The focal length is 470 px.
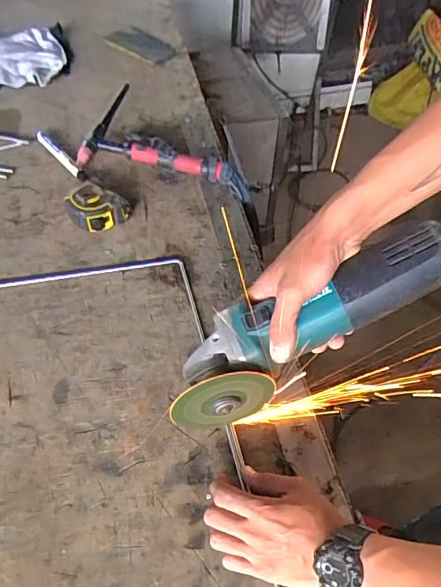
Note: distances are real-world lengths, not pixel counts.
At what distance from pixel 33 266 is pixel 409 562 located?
22.25 inches

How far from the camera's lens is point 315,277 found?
0.43m

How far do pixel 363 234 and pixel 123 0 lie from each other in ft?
3.06

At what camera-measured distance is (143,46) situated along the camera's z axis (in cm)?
103.0

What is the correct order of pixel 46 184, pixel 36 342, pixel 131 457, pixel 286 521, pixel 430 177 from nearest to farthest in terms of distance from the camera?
pixel 286 521 < pixel 430 177 < pixel 131 457 < pixel 36 342 < pixel 46 184

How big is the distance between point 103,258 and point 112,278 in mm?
38

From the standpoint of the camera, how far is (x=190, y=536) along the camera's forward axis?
40.8 centimetres

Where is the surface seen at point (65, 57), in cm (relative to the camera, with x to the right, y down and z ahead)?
(-26.7, -37.3, 97.4)

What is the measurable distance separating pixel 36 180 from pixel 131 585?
606 millimetres

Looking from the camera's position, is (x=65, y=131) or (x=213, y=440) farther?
(x=65, y=131)

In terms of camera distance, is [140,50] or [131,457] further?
[140,50]

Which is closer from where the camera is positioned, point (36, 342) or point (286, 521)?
point (286, 521)

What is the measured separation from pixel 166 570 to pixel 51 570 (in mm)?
108

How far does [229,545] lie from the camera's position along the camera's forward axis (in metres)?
0.38

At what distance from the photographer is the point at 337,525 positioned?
0.37 meters

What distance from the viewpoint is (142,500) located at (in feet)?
1.42

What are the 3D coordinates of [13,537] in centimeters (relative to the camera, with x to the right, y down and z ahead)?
(-20.0, 23.7, 40.7)

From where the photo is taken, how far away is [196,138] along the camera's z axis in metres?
0.86

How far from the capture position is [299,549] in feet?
1.18

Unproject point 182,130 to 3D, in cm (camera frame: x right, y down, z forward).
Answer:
(-6.0, -23.9, 88.5)

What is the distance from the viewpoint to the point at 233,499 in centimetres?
38.5

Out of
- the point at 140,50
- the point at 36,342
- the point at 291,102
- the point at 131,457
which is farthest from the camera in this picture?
the point at 291,102

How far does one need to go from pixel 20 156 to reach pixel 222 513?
0.65 meters
